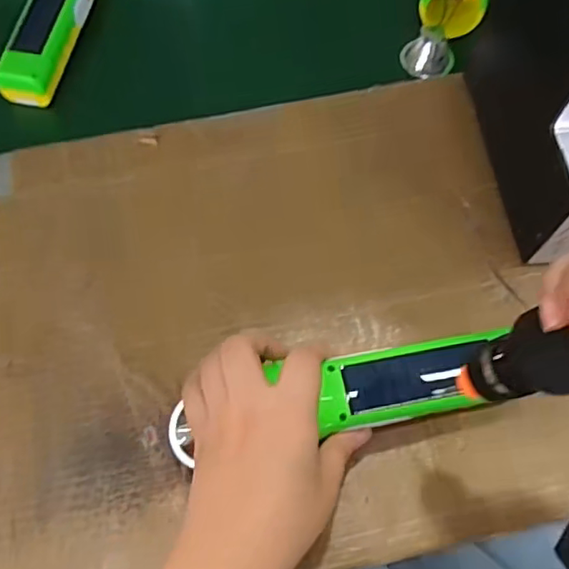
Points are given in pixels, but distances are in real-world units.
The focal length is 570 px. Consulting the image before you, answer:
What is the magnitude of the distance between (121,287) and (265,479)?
0.599 ft

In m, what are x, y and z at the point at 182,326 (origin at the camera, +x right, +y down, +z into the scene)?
(-0.069, 0.029, 0.380)

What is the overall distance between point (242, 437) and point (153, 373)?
0.10m

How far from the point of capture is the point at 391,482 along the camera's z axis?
1.121 ft

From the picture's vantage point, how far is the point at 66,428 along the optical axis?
348 mm

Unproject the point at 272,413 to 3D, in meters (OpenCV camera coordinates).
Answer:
(-0.006, 0.067, 0.293)

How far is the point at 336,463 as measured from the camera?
30.5cm

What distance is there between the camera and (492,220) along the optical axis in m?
0.42

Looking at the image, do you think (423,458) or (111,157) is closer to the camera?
(423,458)

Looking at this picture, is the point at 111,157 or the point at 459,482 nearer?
the point at 459,482

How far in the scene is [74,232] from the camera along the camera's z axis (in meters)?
0.41

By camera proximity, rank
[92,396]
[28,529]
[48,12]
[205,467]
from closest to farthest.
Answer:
[205,467] < [28,529] < [92,396] < [48,12]

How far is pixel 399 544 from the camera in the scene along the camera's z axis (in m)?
0.33

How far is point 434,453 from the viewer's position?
0.35 m

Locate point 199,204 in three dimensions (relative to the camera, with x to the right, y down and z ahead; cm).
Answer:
(-6.3, -5.9, 42.1)

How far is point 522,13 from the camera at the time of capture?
41.2cm

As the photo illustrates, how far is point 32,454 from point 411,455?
23.2cm

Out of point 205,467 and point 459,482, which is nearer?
point 205,467

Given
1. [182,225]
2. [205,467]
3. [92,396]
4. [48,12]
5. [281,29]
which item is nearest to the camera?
[205,467]

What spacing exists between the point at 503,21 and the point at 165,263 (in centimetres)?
30.1

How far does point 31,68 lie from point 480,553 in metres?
0.49

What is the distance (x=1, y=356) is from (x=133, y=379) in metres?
0.09

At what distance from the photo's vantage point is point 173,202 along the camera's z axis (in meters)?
0.42
